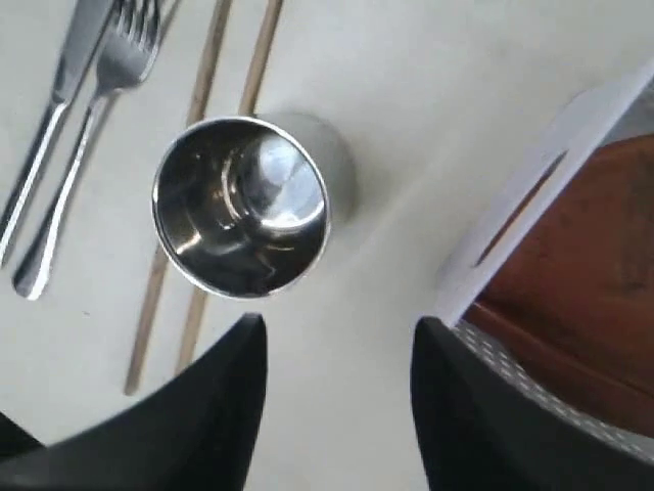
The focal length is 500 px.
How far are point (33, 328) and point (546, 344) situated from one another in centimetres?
28.8

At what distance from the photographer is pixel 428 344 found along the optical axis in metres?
0.103

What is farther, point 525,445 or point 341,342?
point 341,342

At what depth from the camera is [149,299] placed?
28.6 cm

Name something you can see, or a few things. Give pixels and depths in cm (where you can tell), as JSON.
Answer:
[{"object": "basket", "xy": [552, 165]}, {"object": "cup", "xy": [241, 204], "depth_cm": 25.7}]

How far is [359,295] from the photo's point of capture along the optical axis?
26.1 centimetres

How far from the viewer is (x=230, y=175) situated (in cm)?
25.0

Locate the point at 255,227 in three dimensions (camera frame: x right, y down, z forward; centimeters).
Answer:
(-3.6, 0.1, 25.9)

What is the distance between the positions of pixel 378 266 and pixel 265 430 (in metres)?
0.120

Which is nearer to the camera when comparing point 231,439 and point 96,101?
point 231,439

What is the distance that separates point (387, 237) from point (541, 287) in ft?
0.242

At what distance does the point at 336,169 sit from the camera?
235 mm

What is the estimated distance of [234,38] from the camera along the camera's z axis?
24.4 centimetres

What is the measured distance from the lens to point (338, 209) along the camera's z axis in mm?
233

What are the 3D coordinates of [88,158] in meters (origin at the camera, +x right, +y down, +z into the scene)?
(-0.127, -0.036, 0.272)

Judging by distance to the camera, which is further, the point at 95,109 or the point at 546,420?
the point at 95,109

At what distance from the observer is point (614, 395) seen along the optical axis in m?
0.232

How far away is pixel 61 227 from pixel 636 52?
0.298m
